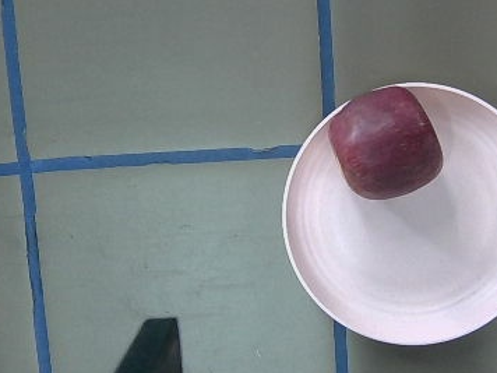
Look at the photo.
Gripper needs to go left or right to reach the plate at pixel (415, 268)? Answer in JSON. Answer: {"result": "right"}
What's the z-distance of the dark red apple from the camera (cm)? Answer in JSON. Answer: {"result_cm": 42.6}
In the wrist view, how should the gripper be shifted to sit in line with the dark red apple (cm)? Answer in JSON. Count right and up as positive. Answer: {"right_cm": 1.8, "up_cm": 0.6}
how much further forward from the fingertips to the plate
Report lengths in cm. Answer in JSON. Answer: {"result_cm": 34.0}
